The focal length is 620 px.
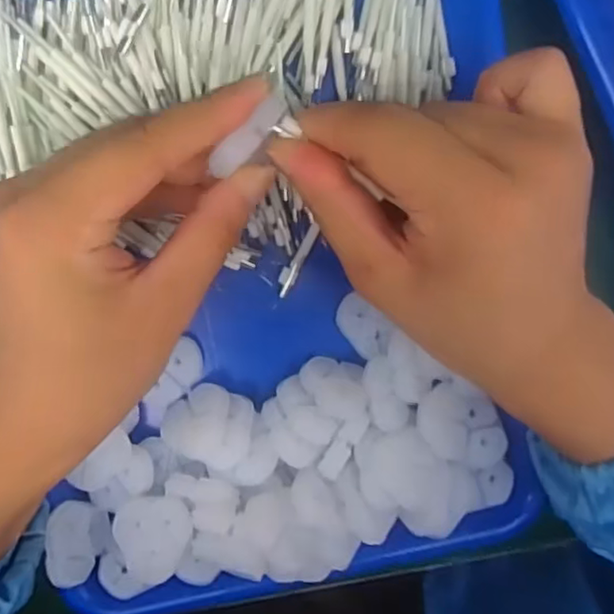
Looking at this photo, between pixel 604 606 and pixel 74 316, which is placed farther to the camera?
pixel 604 606

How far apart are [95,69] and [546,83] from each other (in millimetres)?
179

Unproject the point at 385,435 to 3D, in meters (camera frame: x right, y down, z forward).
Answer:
(0.037, 0.060, 0.303)

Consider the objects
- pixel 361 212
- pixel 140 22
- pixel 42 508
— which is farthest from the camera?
pixel 42 508

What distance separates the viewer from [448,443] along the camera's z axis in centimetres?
31.6

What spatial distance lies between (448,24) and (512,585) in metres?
0.293

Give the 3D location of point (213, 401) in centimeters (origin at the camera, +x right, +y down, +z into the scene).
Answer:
(-4.5, 4.5, 30.0)

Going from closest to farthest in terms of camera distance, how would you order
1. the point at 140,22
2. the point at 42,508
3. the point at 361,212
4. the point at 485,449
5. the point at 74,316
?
the point at 74,316 < the point at 361,212 < the point at 140,22 < the point at 42,508 < the point at 485,449

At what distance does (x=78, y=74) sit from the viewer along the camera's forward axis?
0.249 m

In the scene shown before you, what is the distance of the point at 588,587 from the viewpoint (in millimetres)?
345

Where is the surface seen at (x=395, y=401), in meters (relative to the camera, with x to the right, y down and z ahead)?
(0.042, 0.044, 0.302)

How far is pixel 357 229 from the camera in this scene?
0.716 ft

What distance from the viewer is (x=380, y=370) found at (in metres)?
0.302

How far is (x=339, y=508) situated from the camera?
0.299 m

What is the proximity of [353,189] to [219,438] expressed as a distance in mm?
140

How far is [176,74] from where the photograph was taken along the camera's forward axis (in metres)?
0.254

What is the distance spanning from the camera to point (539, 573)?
0.357m

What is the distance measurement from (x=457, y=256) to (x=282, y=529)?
0.507 feet

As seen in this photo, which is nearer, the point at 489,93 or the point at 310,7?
the point at 489,93

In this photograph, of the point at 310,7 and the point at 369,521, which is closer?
the point at 310,7

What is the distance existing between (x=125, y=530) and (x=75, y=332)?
0.140 metres

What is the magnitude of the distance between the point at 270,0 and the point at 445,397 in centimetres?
20.5

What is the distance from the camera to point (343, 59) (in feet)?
0.929
